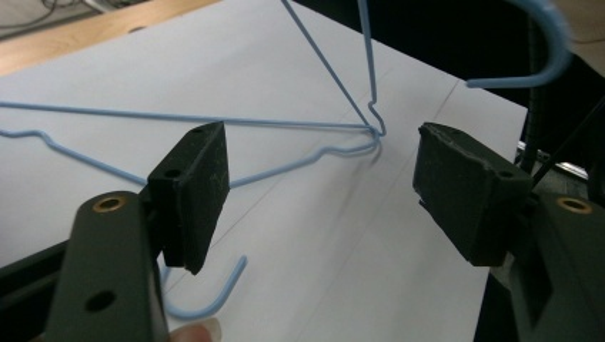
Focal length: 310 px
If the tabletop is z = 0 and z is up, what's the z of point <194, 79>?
It's 0.000 meters up.

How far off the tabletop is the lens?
It's 0.232 meters up.

